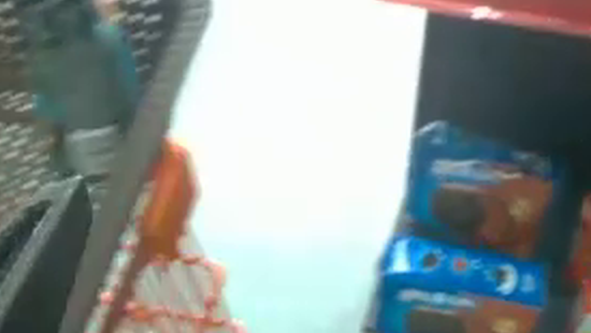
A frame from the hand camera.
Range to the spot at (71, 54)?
~334mm
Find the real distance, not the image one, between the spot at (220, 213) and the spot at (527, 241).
~893mm
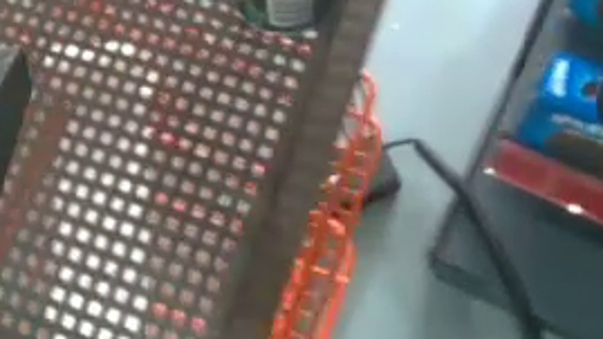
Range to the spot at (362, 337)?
~1143mm
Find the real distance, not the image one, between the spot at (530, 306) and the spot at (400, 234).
~235mm
